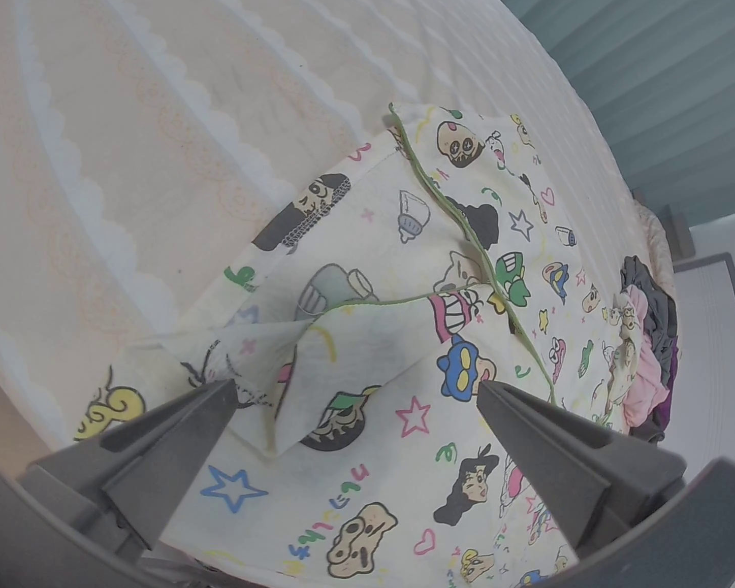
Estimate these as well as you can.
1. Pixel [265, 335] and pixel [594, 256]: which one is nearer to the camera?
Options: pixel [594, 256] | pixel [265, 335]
pixel [265, 335]
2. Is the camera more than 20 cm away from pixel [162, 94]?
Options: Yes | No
No
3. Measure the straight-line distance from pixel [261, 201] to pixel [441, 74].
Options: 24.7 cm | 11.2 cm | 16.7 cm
24.7 cm
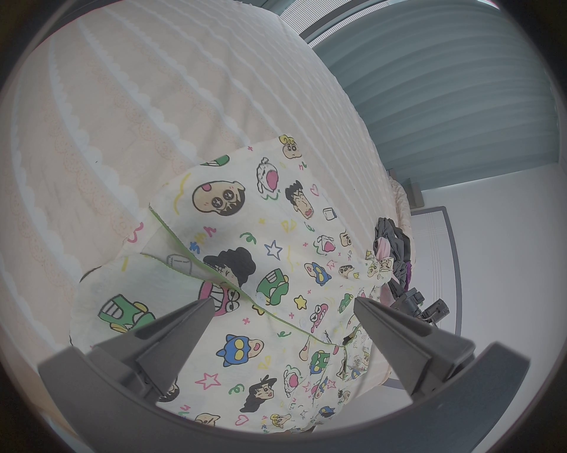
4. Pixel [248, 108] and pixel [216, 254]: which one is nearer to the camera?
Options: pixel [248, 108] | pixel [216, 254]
pixel [216, 254]
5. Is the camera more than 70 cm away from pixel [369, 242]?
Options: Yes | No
No
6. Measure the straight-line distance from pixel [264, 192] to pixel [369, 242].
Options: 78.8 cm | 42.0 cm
42.0 cm
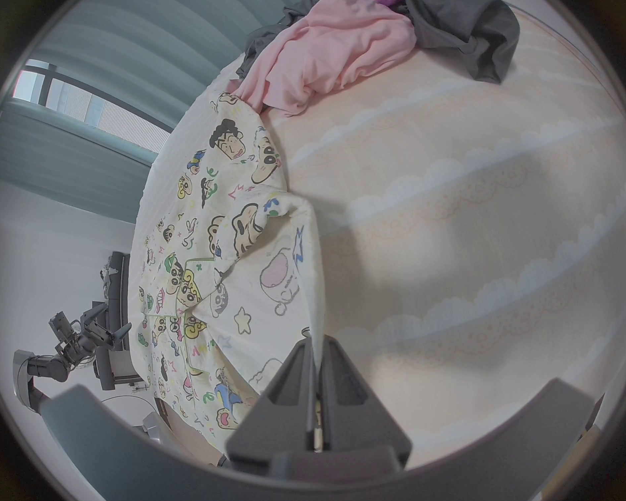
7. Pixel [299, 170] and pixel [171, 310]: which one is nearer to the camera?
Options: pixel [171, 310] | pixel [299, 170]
pixel [299, 170]
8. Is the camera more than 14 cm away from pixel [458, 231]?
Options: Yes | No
No
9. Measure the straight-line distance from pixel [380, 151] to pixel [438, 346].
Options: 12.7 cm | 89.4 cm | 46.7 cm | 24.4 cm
12.7 cm
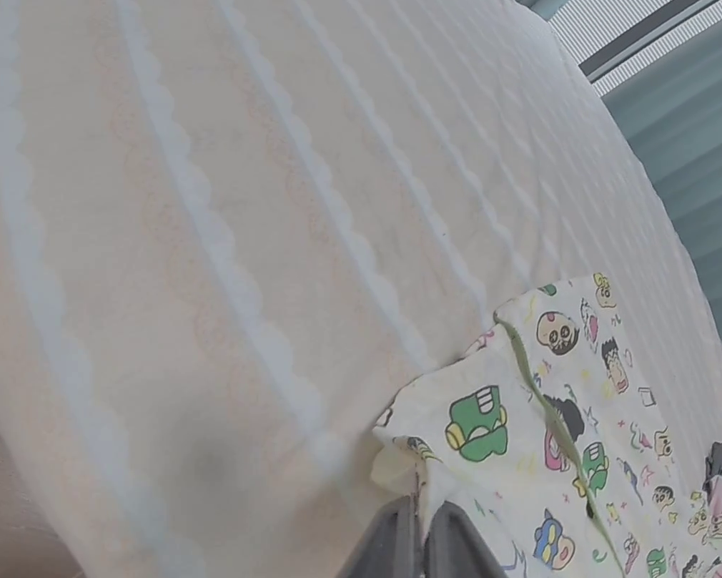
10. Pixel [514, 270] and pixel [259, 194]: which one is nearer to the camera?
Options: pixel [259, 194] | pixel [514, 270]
pixel [259, 194]
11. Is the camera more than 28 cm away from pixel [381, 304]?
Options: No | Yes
No
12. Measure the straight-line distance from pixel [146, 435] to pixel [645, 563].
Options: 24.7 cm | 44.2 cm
44.2 cm
